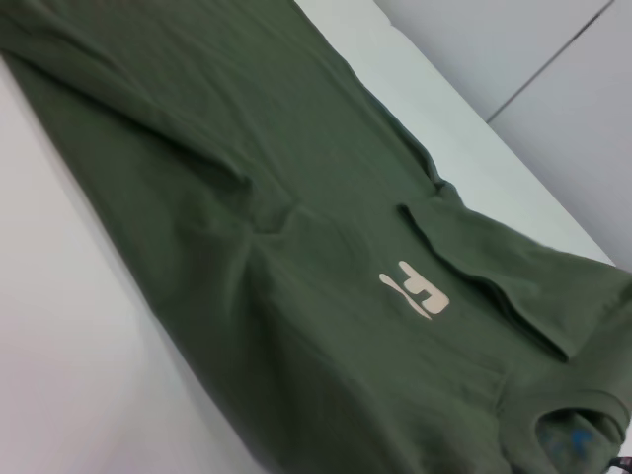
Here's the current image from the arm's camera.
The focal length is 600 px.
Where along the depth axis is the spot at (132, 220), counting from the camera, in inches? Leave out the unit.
12.1
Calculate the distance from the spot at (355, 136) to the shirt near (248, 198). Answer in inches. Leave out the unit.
8.1
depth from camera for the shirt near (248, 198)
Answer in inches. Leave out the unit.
14.7
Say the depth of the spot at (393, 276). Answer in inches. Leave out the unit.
17.1
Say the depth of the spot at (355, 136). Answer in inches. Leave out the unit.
21.7
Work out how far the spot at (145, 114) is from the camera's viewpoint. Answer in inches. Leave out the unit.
14.4
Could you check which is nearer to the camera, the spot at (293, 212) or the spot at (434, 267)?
spot at (293, 212)
